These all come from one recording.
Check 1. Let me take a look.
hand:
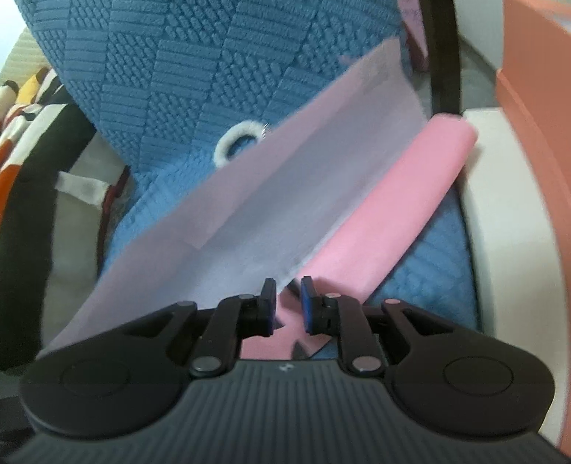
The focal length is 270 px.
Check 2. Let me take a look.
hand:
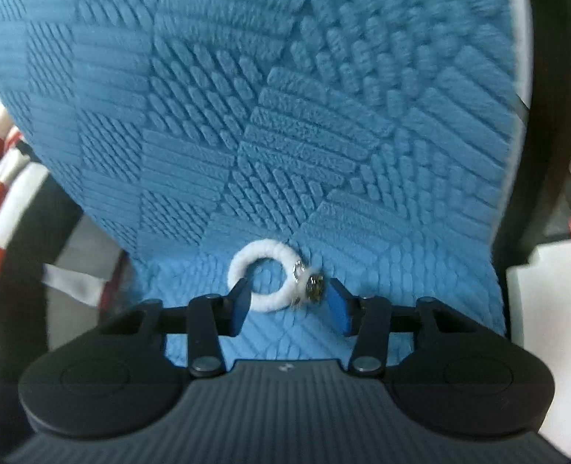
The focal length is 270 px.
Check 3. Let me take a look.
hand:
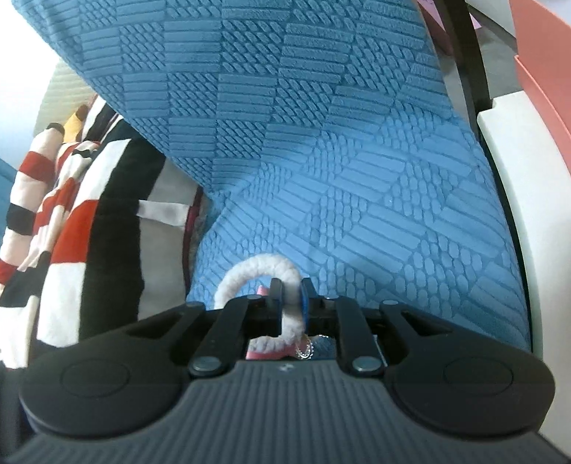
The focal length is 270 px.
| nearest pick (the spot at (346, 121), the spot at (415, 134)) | the spot at (415, 134) |
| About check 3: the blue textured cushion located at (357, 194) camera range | 10.5 inches |
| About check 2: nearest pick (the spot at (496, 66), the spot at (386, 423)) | the spot at (386, 423) |
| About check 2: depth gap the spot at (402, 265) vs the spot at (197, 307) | 4.1 inches |
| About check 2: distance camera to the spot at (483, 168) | 4.8 inches |
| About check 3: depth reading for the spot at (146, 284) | 12.9 inches |
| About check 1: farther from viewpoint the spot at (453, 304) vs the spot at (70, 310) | the spot at (70, 310) |
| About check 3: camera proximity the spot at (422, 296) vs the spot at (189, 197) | the spot at (422, 296) |
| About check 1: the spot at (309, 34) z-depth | 7.2 inches |
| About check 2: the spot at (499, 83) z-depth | 3.2 inches |
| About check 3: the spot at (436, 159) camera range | 8.9 inches |
